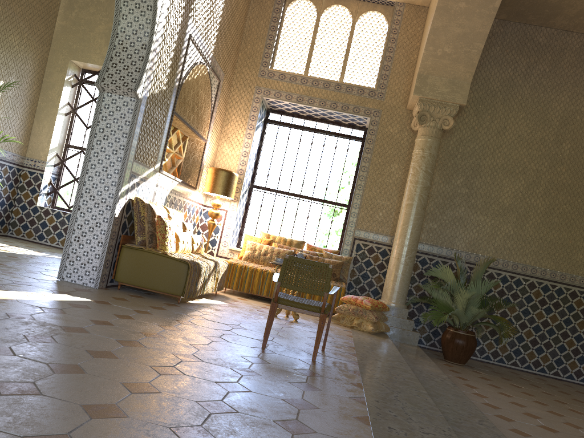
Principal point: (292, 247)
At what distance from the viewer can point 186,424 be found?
130 inches

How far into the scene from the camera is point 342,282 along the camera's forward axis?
1211cm

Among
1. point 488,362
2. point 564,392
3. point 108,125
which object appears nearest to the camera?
point 108,125

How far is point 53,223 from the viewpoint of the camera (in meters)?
13.4

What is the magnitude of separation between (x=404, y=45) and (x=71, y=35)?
877 centimetres

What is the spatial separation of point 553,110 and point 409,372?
8832mm

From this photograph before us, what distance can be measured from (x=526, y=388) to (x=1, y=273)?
9.54 meters

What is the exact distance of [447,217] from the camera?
40.9 ft

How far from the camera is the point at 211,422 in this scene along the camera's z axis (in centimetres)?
344

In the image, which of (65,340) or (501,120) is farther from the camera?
(501,120)

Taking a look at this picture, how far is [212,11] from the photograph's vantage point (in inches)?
411

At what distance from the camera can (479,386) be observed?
898 cm

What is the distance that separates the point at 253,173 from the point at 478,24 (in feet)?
21.4

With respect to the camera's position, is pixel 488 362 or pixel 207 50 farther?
pixel 488 362

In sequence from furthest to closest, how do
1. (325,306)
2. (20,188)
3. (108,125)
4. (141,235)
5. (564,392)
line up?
1. (20,188)
2. (564,392)
3. (141,235)
4. (108,125)
5. (325,306)

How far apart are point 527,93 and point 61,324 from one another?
11774 millimetres

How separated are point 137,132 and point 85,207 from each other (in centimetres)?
147

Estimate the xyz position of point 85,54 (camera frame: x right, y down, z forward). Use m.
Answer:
(-5.49, -5.13, 13.43)

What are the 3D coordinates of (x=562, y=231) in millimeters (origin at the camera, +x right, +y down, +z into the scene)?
(6533, -372, 12217)

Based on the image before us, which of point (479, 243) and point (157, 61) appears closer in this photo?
point (157, 61)

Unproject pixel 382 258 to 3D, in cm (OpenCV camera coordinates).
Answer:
(225, 27, 1258)

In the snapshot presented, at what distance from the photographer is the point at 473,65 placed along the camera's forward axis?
1117 centimetres

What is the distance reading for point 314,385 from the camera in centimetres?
502
